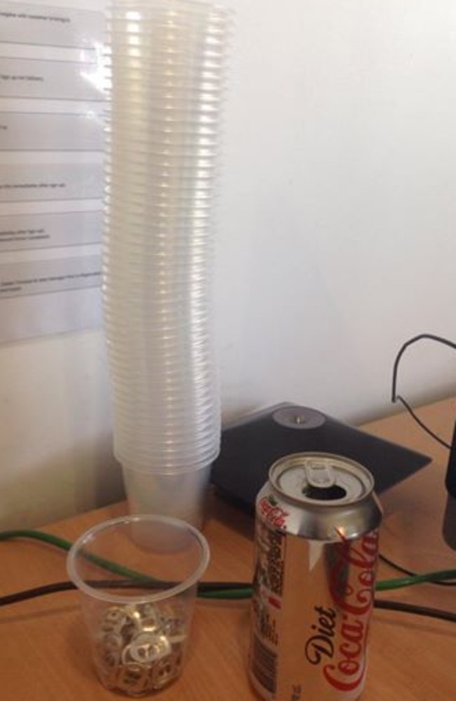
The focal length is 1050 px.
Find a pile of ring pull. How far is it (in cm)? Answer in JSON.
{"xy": [140, 646], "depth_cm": 57.3}
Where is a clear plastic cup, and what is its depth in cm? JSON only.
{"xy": [168, 491], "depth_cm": 66.7}
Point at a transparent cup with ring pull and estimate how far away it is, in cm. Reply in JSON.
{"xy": [139, 598], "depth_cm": 56.7}
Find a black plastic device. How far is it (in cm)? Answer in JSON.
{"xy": [297, 438], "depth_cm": 74.4}
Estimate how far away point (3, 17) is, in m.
0.601
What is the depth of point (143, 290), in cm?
61.3
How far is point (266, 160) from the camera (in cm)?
75.2
